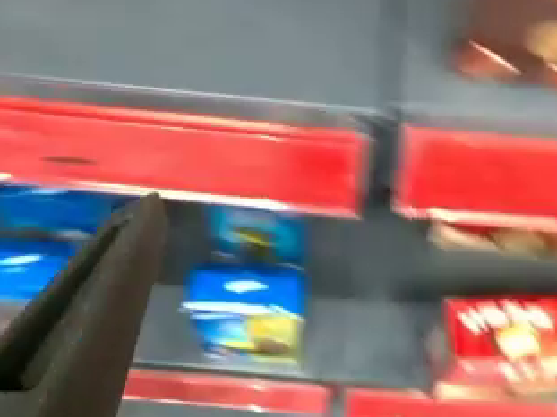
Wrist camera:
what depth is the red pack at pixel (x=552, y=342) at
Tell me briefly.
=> The camera sees the red pack at pixel (x=552, y=342) at a depth of 50.5 centimetres.
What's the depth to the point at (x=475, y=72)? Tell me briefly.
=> The point at (x=475, y=72) has a depth from the camera of 25.1 centimetres.
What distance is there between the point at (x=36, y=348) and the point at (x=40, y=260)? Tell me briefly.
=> Measured point to point, the point at (x=36, y=348) and the point at (x=40, y=260) are 50.4 centimetres apart.
